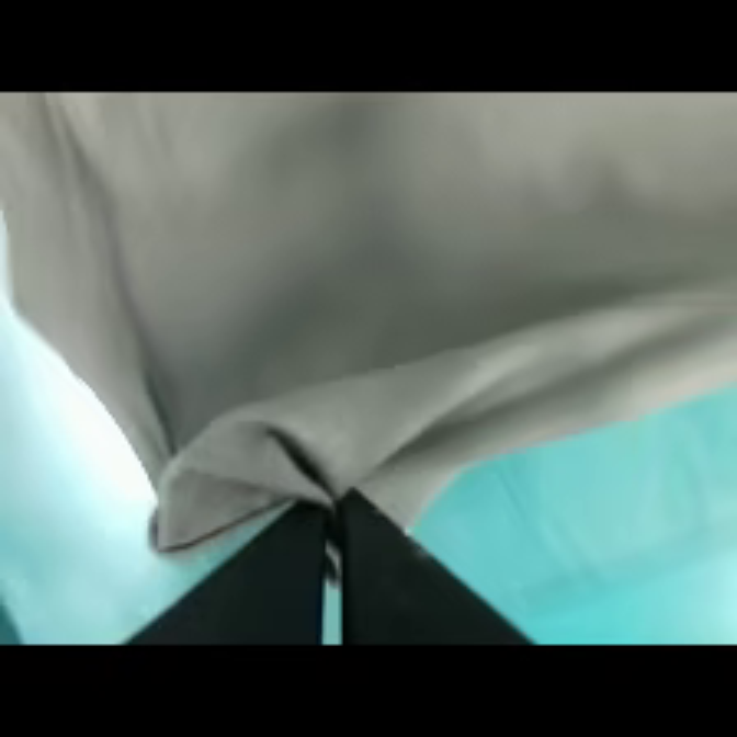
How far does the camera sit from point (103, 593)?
328mm

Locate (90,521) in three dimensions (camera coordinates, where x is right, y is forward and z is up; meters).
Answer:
(-0.102, 0.320, -0.057)

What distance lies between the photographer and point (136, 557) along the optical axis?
1.071 feet

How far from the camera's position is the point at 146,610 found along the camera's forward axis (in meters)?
0.331

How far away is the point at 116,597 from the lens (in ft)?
1.079

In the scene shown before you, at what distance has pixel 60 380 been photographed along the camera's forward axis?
0.305 meters

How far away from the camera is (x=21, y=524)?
12.43 inches

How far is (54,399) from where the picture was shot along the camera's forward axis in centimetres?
30.6

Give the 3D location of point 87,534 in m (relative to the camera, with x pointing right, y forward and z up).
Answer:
(-0.104, 0.321, -0.062)

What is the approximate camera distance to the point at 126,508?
32.1 cm

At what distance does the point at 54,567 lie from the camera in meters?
0.322

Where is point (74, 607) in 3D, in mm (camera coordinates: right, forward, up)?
(-111, 327, -94)
